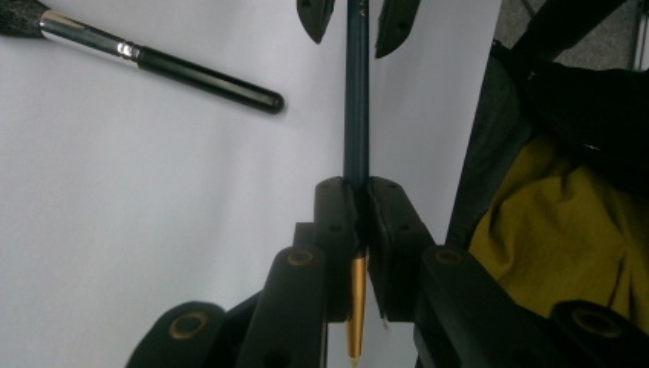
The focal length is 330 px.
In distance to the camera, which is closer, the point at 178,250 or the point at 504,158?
the point at 178,250

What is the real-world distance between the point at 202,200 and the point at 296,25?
0.109 metres

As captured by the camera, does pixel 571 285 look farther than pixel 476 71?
Yes

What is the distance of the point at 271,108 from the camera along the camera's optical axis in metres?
0.171

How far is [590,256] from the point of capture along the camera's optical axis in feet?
0.719

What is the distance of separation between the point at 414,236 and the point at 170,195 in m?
0.133

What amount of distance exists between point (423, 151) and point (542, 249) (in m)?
0.131

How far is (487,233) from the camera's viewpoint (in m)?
0.250

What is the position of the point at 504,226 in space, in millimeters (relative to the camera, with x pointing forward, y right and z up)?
(256, 139, -32)

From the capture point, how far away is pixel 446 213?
7.34 inches

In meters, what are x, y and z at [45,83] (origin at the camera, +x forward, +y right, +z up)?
(0.163, -0.138, 0.050)

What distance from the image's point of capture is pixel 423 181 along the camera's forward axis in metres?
0.186

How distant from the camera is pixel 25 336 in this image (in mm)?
150

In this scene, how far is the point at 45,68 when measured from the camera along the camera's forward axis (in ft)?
0.538

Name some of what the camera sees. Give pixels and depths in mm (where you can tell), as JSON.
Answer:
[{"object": "thin dark pencil-like stick", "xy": [355, 115]}, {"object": "yellow garment", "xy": [559, 230], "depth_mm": 234}]

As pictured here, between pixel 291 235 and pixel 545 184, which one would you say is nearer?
pixel 291 235

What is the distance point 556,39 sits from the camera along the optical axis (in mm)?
343

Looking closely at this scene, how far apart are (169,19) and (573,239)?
288 millimetres
